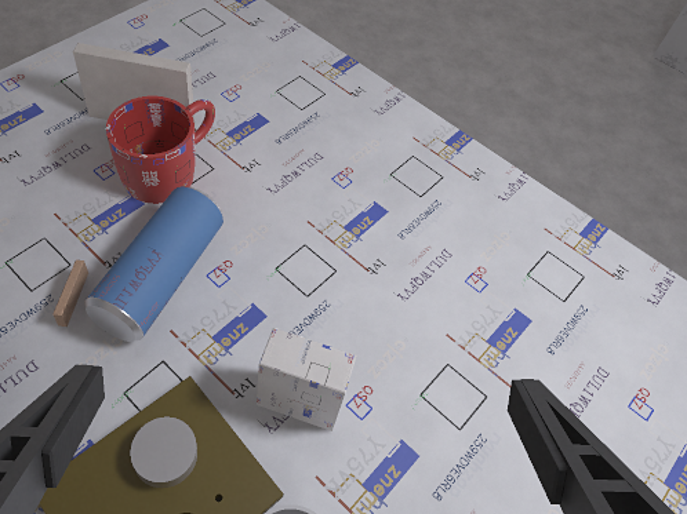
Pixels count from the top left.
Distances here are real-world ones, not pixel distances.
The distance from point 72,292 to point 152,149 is 18 centimeters.
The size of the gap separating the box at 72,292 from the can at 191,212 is 2 centimeters.
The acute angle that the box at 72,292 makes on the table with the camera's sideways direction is 84°.
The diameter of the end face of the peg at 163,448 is 5 centimeters.
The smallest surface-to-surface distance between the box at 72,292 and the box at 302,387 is 17 centimeters.
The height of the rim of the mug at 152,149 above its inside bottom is 7 centimeters.
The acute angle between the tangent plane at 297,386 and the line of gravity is 0°.
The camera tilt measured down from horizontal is 56°.
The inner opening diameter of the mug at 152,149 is 7 centimeters.
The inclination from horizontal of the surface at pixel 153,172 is 88°.
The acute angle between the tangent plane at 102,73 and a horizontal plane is 90°.
